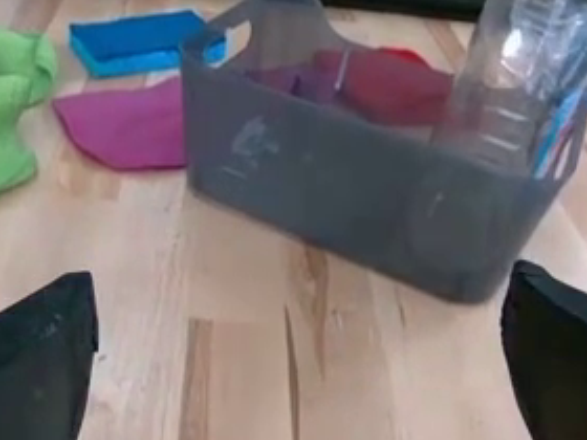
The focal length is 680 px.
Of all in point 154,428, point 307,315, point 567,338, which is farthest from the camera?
point 307,315

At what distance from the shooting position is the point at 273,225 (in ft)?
1.195

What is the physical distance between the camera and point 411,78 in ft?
1.318

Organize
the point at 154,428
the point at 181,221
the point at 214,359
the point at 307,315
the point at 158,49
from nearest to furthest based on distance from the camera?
the point at 154,428 < the point at 214,359 < the point at 307,315 < the point at 181,221 < the point at 158,49

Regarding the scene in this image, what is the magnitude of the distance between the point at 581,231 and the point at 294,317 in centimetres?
19.5

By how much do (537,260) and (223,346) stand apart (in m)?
0.186

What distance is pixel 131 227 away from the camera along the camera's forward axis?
0.348m

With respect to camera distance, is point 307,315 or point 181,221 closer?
point 307,315

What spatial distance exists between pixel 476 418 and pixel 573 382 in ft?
0.702

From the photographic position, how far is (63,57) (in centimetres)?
48.3

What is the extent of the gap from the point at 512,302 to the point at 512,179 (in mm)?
195

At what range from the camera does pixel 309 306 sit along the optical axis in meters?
0.325

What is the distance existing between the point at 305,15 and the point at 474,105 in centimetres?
14.2

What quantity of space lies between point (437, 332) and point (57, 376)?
0.260 metres

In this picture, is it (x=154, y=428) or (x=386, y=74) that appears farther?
(x=386, y=74)

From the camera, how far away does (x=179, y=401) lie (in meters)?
0.271

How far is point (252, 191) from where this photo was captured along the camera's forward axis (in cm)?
35.6

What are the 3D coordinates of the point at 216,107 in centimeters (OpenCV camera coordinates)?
(-3.8, -5.5, 33.0)

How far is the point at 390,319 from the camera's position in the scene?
32.7cm

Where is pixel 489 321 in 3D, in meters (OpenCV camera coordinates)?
(0.093, 0.048, 0.337)

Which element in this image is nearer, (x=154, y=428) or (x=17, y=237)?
(x=154, y=428)

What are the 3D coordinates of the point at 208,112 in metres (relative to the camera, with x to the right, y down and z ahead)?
(-0.042, -0.053, 0.335)

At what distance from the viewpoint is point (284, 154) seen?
1.090 feet
